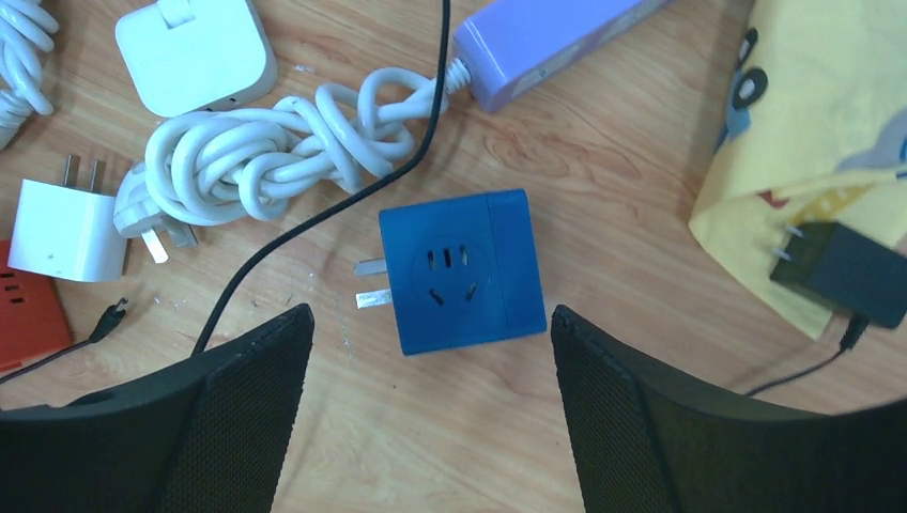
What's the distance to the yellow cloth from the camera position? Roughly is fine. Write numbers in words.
Twenty centimetres
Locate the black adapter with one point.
(839, 273)
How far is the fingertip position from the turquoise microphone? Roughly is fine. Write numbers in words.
Not in frame
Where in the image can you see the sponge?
No sponge visible
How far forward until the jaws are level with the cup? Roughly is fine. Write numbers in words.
Not found
